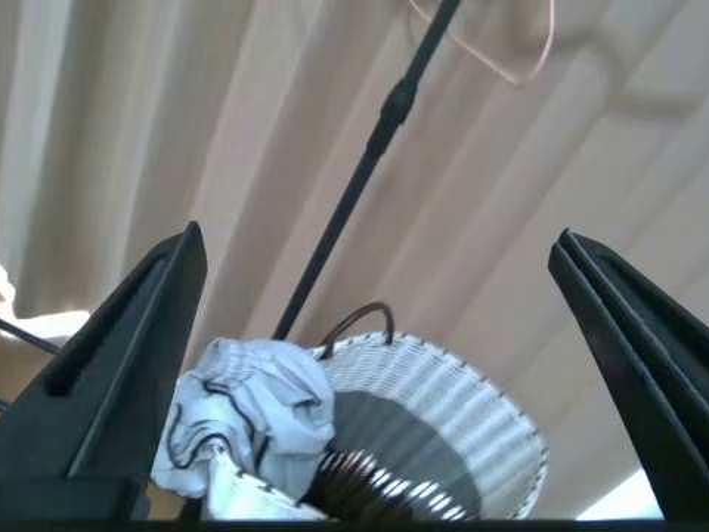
(1) closer one? the surface at (x=302, y=405) / the surface at (x=423, y=315)
Solution: surface at (x=302, y=405)
(2) Of the surface at (x=310, y=448) and the surface at (x=228, y=48), which has the smaller depth?
Solution: surface at (x=310, y=448)
(3) What's the distance to the surface at (x=575, y=86) from the camera position? Report lengths in centimeters. Leave out the unit.
Solution: 75.4
(4) What's the range from the camera to the surface at (x=553, y=198)? Report lengths in centimeters. Leave out the unit.
Solution: 85.5
(5) i need the depth for the surface at (x=529, y=263)
Report lengths in centimeters. Leave out the unit.
Solution: 92.7
